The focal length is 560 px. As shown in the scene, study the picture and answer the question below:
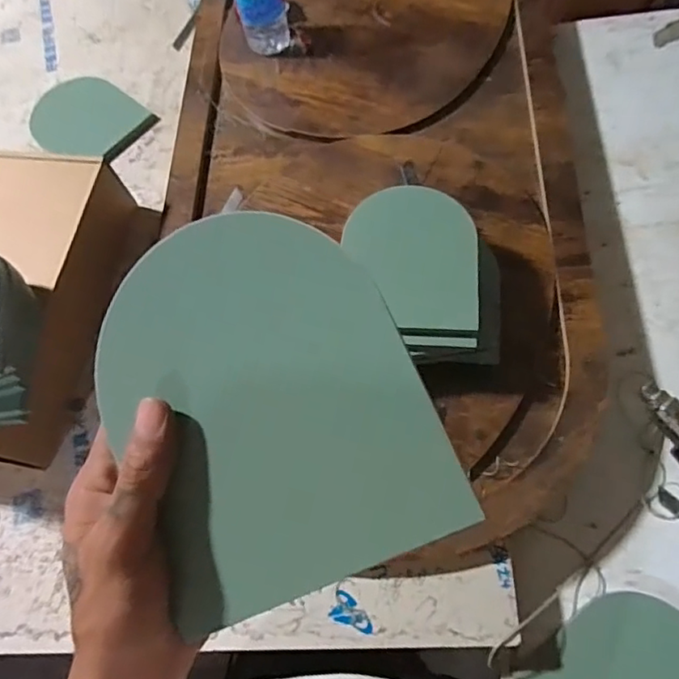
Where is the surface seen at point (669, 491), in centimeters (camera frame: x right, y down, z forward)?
(38.2, 17.4, 63.7)

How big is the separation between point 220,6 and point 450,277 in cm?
65.3

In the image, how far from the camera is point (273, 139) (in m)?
0.794

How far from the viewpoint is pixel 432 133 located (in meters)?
0.771

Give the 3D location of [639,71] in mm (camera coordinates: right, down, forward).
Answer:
(463, -413, 830)

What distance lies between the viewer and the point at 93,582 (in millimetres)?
245

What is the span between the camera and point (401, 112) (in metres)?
0.775

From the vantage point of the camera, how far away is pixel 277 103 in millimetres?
812

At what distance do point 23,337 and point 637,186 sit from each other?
0.800 m

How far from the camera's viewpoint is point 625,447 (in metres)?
0.657

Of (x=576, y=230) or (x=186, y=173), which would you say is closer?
(x=576, y=230)

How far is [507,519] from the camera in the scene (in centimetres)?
57.1

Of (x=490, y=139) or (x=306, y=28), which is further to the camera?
(x=306, y=28)

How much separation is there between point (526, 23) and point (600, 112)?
17.5cm

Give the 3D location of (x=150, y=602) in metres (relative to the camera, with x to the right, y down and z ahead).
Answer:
(-0.081, 0.113, 0.248)

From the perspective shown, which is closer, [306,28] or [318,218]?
[318,218]

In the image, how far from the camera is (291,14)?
2.790ft

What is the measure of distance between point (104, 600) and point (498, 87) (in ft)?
2.624

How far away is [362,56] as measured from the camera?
81.5cm

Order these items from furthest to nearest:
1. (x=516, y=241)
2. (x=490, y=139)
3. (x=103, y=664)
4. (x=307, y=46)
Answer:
(x=307, y=46), (x=490, y=139), (x=516, y=241), (x=103, y=664)

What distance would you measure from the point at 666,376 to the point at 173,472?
63.1 cm

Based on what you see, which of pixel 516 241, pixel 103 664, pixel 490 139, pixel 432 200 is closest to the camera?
pixel 103 664

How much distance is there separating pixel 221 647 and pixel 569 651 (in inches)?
14.26
